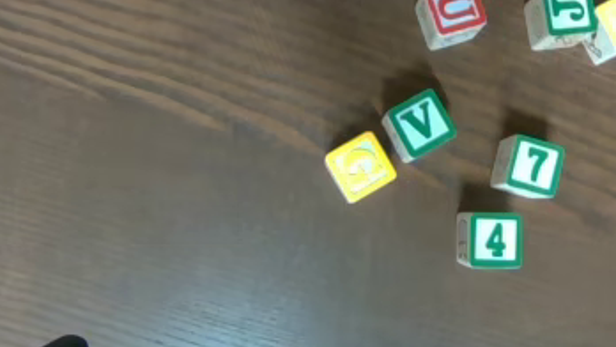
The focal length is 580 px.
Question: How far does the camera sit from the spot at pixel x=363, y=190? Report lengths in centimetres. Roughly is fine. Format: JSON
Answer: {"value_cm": 31}

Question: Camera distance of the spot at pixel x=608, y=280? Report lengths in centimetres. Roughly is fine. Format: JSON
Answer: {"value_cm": 34}

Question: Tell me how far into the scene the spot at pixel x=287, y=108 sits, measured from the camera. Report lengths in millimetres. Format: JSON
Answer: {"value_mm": 348}

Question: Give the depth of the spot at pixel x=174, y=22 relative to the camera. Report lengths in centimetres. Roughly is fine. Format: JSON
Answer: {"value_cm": 35}

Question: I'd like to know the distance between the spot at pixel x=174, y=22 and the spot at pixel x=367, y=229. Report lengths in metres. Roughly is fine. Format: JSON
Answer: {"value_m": 0.17}

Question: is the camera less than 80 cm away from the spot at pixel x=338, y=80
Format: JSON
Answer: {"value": true}

